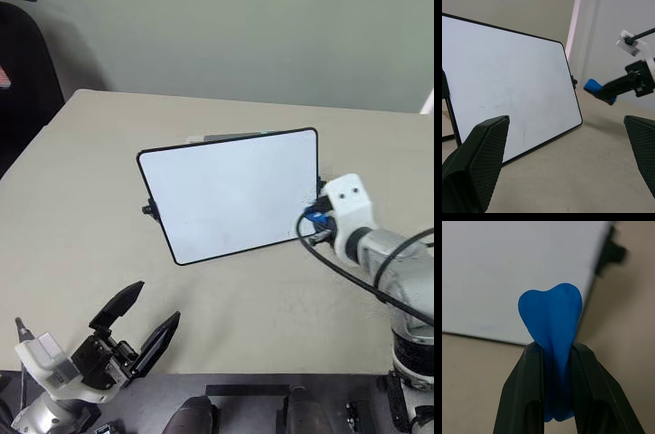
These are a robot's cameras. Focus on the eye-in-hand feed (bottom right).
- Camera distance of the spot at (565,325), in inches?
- Approx. 3.3in
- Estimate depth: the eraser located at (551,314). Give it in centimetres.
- Approx. 8.7cm
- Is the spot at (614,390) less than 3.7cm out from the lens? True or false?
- False
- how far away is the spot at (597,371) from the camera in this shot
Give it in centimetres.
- Approx. 6.8cm
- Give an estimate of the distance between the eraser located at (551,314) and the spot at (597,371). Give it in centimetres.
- Approx. 3.4cm
